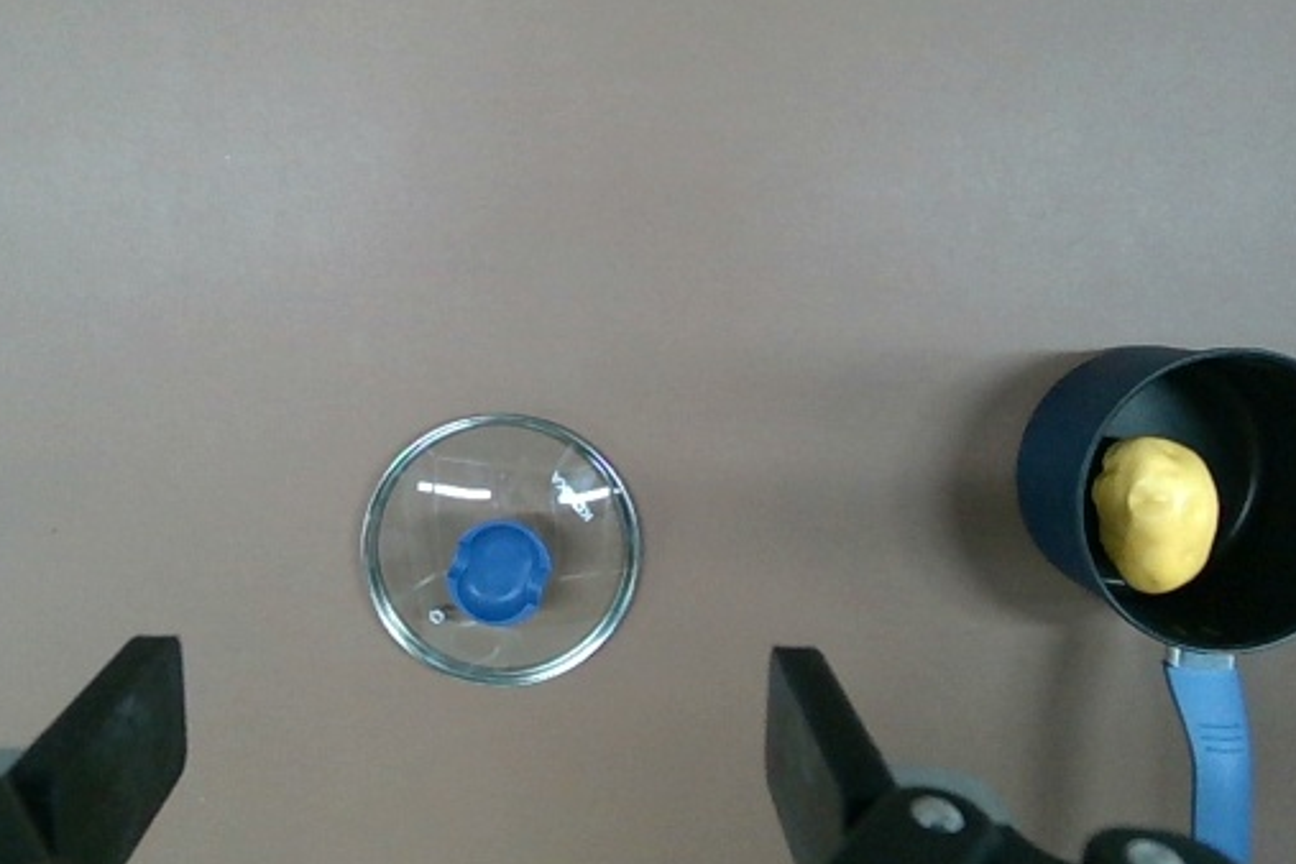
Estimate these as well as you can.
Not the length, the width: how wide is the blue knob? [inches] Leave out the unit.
2.1
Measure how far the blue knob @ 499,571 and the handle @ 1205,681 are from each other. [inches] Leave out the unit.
15.6
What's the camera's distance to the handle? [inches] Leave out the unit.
21.4
